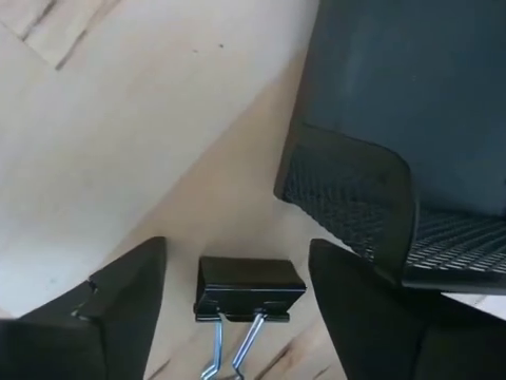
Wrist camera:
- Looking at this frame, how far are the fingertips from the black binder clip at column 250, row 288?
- It measures 13 mm.
